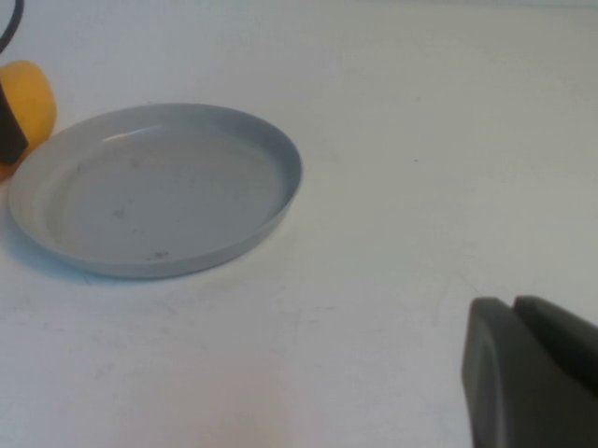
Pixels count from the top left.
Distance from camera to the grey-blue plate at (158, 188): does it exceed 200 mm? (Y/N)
Y

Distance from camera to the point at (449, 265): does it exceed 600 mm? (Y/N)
N

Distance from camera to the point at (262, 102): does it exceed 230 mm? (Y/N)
Y

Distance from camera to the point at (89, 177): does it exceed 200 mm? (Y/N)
Y

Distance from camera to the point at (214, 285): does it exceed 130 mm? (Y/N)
Y

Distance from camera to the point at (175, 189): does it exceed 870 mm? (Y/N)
N

